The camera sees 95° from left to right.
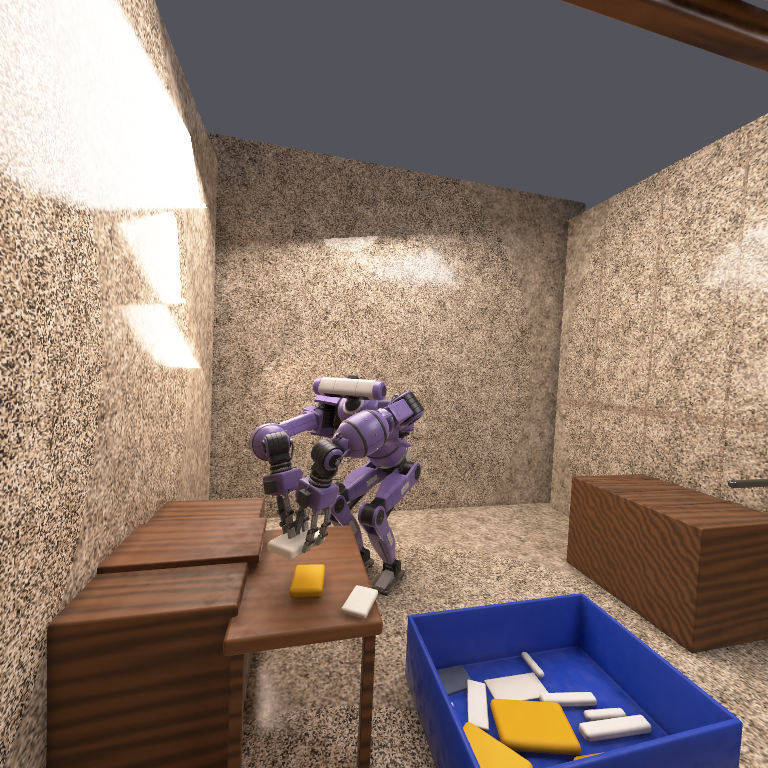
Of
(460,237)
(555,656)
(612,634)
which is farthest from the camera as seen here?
(460,237)

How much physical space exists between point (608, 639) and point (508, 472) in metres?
1.64

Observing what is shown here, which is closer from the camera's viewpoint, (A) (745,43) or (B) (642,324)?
(A) (745,43)

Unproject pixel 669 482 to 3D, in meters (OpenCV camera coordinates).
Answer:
(1.594, 0.550, 1.964)

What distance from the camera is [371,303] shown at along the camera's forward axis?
252.1cm

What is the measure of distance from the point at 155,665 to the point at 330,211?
2446mm

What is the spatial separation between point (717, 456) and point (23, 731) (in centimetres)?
263.2

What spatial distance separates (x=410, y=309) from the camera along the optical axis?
8.502 ft

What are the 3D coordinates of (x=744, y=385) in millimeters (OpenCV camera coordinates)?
(1690, 7, 1650)

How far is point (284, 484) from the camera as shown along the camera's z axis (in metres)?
1.00

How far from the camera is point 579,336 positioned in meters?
2.63

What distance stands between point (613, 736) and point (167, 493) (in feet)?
5.76

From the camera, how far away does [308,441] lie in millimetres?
2465

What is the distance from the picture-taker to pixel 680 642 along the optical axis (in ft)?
4.65

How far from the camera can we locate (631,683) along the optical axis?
45.48 inches

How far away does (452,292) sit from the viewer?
8.735ft

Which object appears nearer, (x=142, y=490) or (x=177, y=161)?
(x=142, y=490)

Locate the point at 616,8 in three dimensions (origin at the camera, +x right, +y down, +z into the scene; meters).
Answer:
(0.453, -0.731, 0.685)

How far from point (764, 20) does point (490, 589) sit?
205.2 centimetres

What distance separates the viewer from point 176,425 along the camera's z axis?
1595 mm

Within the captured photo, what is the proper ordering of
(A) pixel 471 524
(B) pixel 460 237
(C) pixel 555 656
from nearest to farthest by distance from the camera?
1. (C) pixel 555 656
2. (A) pixel 471 524
3. (B) pixel 460 237

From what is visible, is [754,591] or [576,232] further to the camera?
[576,232]

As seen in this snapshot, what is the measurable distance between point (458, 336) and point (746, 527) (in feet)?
5.96
